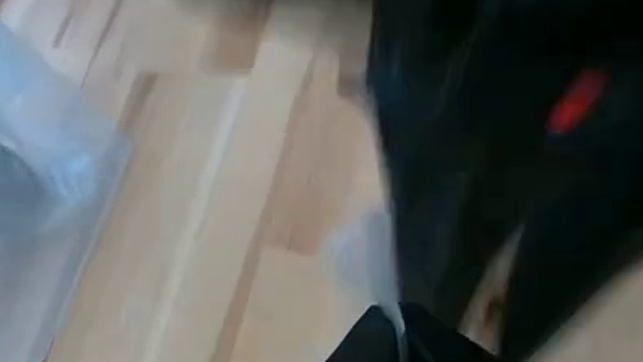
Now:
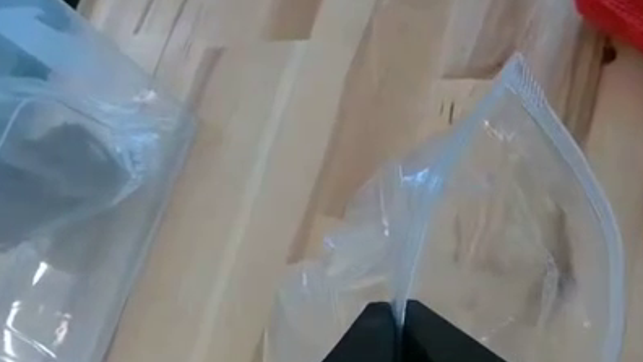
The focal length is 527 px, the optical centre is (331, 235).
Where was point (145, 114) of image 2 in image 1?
[79, 138]
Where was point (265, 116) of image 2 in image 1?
[206, 146]
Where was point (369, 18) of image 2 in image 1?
[309, 61]
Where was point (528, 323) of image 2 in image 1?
hidden
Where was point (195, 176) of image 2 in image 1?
[132, 202]
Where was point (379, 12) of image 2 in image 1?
[319, 56]
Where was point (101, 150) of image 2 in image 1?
[36, 176]
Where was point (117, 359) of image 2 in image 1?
out of view
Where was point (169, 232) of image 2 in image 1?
[104, 259]
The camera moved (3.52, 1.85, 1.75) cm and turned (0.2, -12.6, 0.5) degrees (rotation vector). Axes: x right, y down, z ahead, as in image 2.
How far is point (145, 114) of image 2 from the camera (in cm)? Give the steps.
In image 1: (79, 138)
Lens distortion: small
Without the rotation = (79, 138) rotated by (-0.2, 12.6, -0.5) degrees = (209, 149)
Disparity in x = 209 - 145 = 64 px
Pixels from centre = 209 - 331 = -122 px
Depth = (focal length * move right - pixels from centre * move ahead) / disparity = (527 * 3.52 - (-122) * 1.75) / 64 = (1855.04 - (-213.5)) / 64 = 2068.54 / 64 = 32.3 cm
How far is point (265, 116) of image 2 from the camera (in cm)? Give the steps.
In image 1: (206, 146)
Lens distortion: small
Without the rotation = (206, 146) rotated by (-0.2, 12.6, -0.5) degrees = (323, 151)
Disparity in x = 323 - 265 = 58 px
Pixels from centre = 323 - 331 = -8 px
Depth = (focal length * move right - pixels from centre * move ahead) / disparity = (527 * 3.52 - (-8) * 1.75) / 58 = (1855.04 - (-14)) / 58 = 1869.04 / 58 = 32.2 cm
